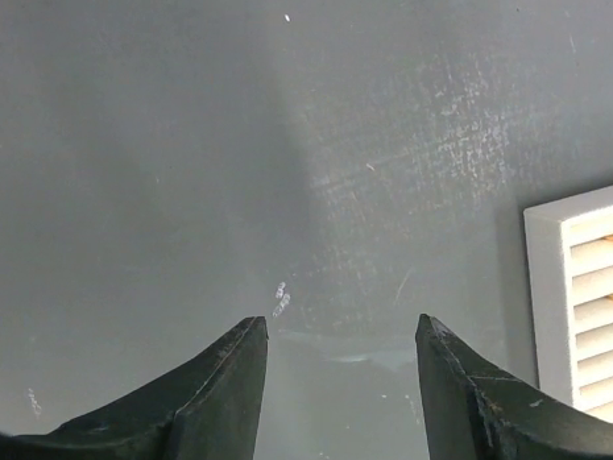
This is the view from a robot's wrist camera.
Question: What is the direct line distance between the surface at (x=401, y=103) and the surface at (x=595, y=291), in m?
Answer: Just about 0.133 m.

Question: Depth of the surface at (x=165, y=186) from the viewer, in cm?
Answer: It's 21.4 cm away.

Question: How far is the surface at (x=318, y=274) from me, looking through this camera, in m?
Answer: Roughly 0.232 m from the viewpoint.

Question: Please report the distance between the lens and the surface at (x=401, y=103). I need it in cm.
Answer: That's 22.3 cm.

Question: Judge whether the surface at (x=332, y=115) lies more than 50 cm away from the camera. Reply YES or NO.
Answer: NO

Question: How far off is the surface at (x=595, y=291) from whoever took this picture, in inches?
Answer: Somewhere near 9.5 in.

